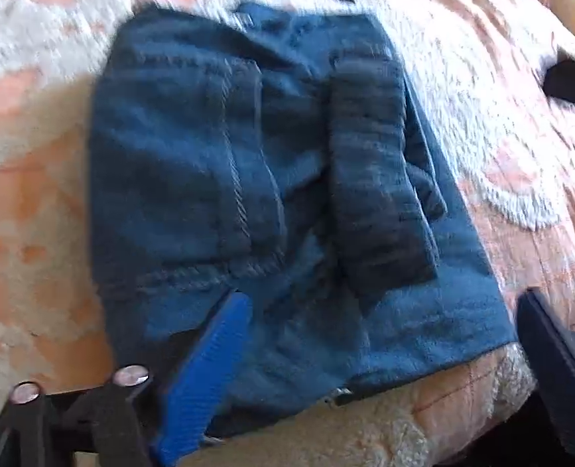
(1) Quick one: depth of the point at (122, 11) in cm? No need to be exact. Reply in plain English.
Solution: Roughly 24 centimeters.
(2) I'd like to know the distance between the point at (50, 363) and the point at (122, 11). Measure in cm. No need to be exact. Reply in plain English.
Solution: Straight line: 22 centimeters.
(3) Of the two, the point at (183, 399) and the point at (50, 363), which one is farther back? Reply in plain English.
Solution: The point at (50, 363) is the farther one.
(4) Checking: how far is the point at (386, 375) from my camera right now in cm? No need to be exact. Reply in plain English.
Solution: Close to 16 centimeters.
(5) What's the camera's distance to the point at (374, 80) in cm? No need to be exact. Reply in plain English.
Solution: Maybe 17 centimeters.
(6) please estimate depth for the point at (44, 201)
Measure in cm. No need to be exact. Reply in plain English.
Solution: Roughly 17 centimeters.
